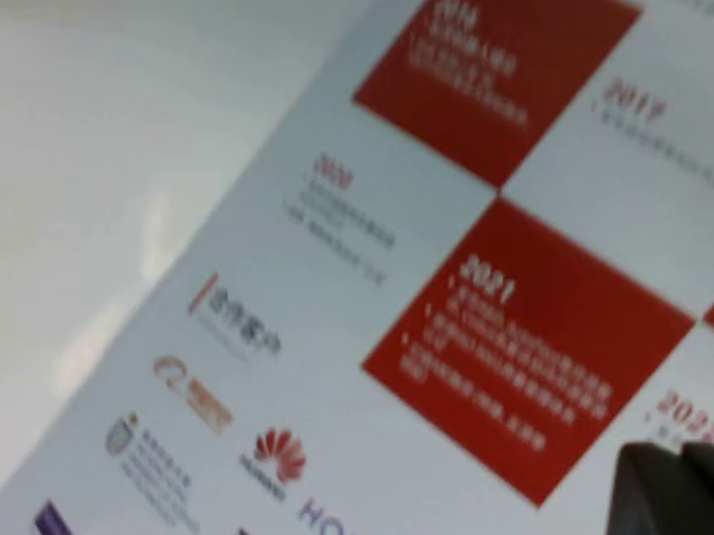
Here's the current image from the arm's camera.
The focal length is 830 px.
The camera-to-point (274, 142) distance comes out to 8.6 in.
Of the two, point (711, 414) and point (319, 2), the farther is point (319, 2).
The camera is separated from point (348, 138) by 8.1 in.
